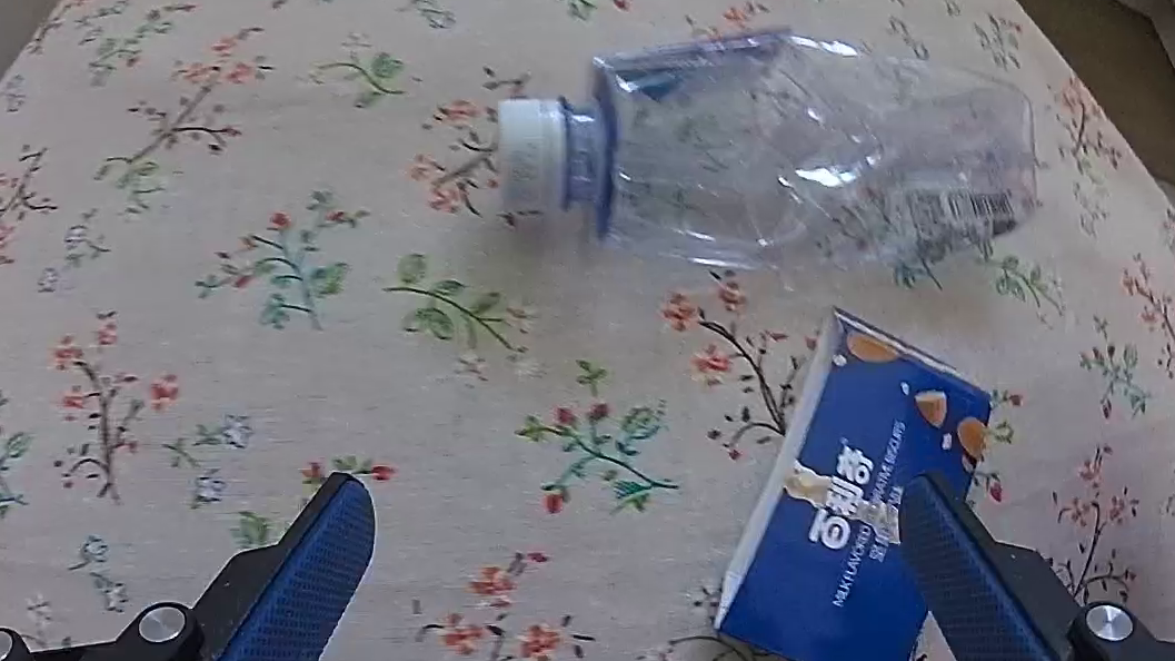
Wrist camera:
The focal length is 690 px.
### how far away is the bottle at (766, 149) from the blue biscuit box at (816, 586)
about 4.8 inches

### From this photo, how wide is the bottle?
about 2.9 inches

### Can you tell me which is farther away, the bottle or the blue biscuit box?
the bottle

